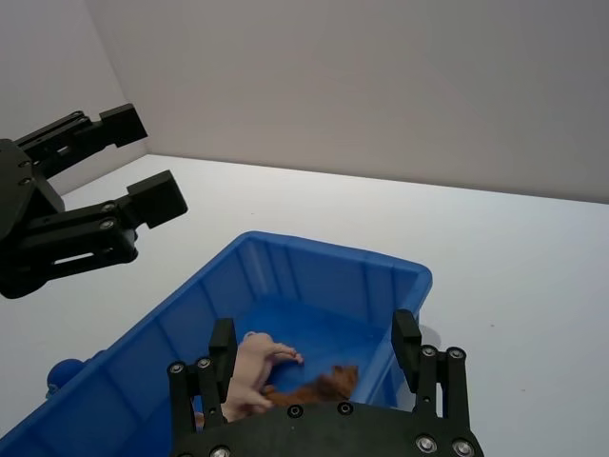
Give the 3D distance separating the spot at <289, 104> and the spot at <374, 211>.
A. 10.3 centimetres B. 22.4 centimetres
B
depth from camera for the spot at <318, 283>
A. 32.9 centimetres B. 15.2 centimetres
A
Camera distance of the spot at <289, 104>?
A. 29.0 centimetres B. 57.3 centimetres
B
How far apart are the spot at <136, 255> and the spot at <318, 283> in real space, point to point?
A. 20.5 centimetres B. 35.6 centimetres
A
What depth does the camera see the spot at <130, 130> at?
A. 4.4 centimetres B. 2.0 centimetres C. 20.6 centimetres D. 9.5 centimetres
C
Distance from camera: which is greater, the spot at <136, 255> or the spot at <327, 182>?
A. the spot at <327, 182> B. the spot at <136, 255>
A
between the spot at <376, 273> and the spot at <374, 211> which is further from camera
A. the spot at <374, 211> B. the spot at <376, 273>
A
